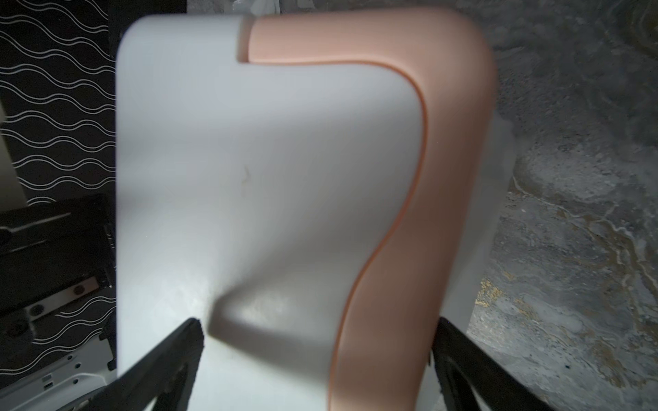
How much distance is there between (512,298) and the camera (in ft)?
0.677

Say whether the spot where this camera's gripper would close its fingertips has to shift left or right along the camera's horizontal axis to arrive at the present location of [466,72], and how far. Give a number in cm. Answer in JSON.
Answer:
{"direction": "right", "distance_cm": 3.8}

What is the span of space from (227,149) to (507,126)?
0.776ft

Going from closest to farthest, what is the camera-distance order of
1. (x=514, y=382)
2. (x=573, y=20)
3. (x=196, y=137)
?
(x=514, y=382) → (x=196, y=137) → (x=573, y=20)

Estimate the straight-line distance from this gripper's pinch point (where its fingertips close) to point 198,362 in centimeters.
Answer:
5.0

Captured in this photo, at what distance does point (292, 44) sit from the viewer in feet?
0.227

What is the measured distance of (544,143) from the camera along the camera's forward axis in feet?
0.622

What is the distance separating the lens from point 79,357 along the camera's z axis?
1.134ft

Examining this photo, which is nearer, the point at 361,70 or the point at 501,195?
the point at 361,70

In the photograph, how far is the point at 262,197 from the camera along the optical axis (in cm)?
8.0

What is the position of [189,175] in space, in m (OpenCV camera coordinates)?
(-0.048, -0.009, 0.086)

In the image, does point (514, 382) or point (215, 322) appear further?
point (215, 322)

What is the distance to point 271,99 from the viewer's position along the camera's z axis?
0.238 feet

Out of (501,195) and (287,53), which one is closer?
(287,53)

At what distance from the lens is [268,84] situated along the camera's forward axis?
2.85 inches

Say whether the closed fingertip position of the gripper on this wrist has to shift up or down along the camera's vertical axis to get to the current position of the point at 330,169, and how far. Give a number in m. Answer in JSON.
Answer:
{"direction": "up", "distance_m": 0.060}

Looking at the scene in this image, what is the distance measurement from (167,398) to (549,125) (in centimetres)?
29.1

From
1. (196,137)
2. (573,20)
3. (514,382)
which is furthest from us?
(573,20)

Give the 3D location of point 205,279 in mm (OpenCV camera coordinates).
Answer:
(-47, 30, 96)

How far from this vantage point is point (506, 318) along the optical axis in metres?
0.210

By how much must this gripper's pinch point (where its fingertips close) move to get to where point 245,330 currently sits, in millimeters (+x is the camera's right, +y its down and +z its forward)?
(-31, 0, 1)

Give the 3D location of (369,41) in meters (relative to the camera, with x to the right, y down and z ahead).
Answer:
(0.014, -0.041, 0.063)

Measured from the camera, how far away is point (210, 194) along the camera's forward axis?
3.35 inches

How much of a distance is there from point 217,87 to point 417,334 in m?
0.105

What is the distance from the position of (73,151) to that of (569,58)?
0.818 m

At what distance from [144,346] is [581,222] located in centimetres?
30.4

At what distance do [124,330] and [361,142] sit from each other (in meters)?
0.143
